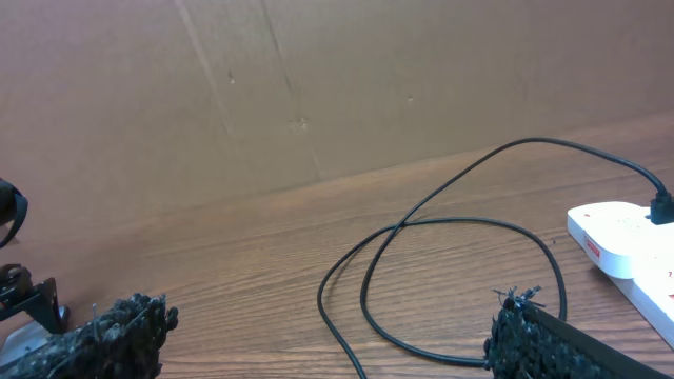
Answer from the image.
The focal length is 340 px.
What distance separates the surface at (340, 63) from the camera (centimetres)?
The camera is 56.7 cm from the surface at (340, 63).
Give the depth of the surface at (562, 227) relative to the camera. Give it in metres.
It's roughly 0.361 m from the lens.
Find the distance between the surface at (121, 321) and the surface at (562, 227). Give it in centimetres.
Roughly 40.8 cm in a straight line.
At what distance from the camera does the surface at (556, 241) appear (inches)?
It's about 13.7 in away.
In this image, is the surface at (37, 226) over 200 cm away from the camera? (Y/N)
N
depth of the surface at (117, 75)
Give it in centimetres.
Roughly 63.0 cm.
